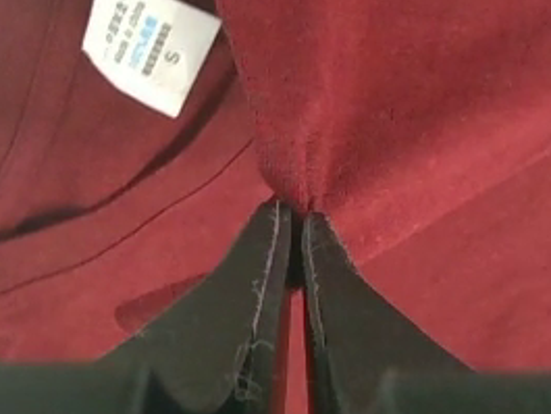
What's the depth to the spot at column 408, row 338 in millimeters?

87 mm.

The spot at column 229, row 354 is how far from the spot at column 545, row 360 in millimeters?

349 mm.

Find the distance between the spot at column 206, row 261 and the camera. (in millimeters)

286 mm.

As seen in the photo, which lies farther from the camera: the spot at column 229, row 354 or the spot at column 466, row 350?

The spot at column 466, row 350.

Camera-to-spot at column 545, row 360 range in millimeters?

398 mm.

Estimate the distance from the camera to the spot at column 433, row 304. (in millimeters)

338 mm.

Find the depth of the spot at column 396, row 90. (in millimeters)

216 mm.

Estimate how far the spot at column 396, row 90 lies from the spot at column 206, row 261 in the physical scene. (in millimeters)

103 mm.

